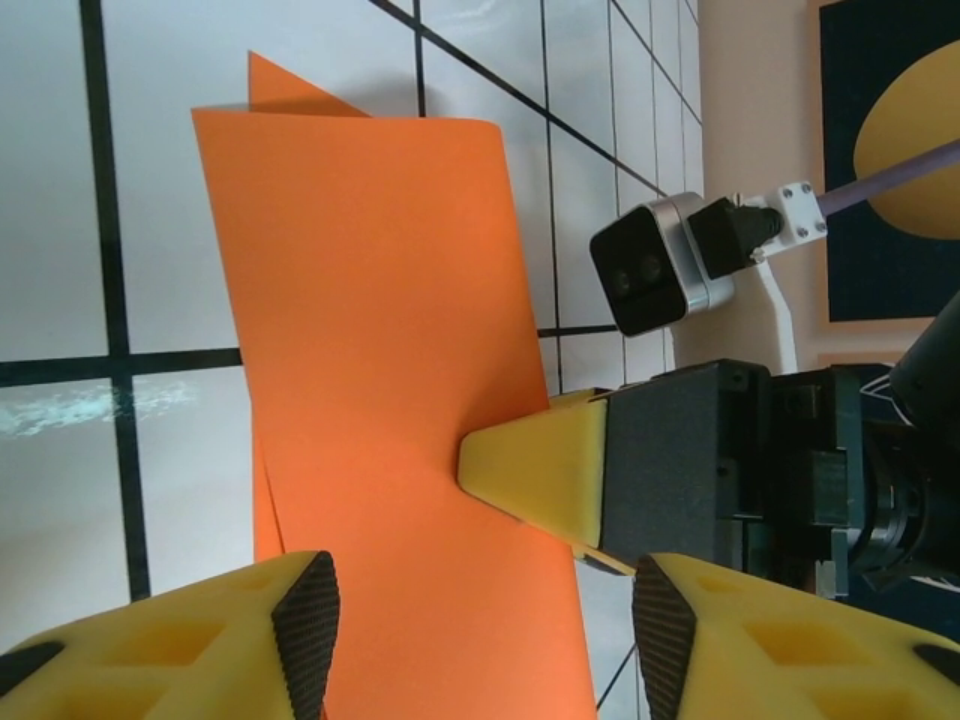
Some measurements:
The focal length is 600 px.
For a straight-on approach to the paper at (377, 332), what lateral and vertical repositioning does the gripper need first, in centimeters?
Move 2.7 cm left and 1.4 cm up to align with the paper at (377, 332).

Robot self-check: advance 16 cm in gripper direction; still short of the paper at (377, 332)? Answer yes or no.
No.

